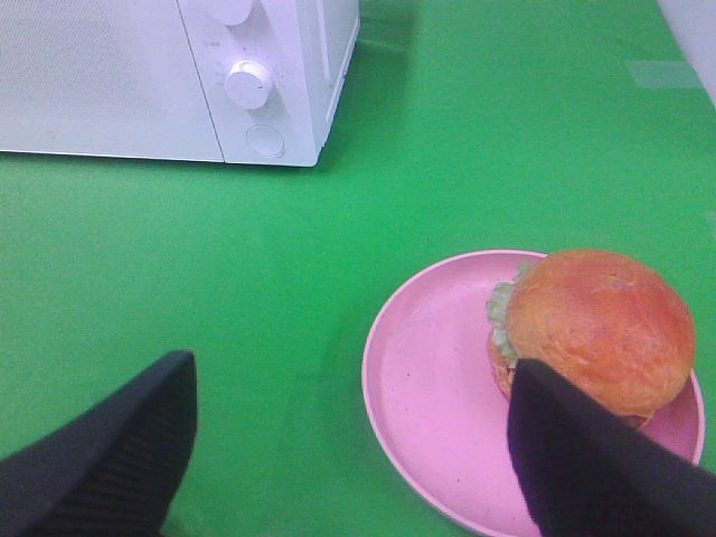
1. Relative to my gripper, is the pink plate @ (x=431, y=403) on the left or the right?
right
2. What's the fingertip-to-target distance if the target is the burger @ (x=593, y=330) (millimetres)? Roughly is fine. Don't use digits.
two hundred four millimetres
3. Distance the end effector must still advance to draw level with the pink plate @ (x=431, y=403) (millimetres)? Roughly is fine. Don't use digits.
two hundred eleven millimetres
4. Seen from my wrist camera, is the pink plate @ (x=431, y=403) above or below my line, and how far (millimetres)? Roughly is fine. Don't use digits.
one hundred fifty-eight millimetres down
